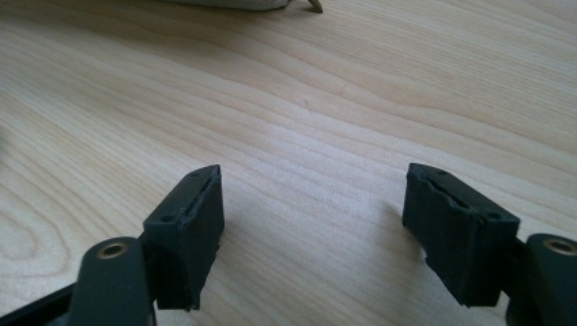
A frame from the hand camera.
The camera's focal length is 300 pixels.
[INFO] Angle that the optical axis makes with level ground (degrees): 59
